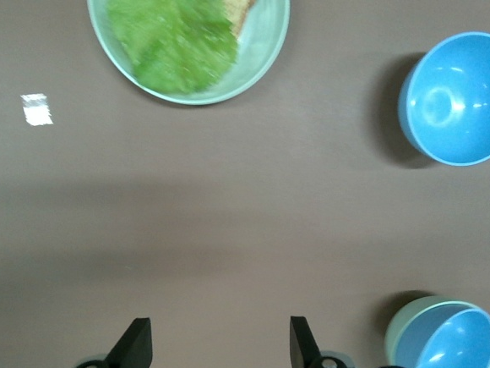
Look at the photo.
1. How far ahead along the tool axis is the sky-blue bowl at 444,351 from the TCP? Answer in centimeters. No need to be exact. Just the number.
24
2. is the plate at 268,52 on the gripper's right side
Yes.
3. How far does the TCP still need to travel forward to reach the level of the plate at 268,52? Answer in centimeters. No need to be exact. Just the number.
20
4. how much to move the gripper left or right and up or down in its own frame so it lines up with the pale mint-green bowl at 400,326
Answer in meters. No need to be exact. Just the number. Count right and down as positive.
0.20, 0.10
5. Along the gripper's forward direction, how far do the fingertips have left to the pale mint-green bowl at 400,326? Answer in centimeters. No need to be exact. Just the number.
22
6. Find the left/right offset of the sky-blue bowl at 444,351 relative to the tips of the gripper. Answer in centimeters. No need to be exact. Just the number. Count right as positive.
27
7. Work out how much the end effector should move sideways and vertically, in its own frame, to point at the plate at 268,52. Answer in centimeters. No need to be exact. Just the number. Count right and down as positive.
4, -21
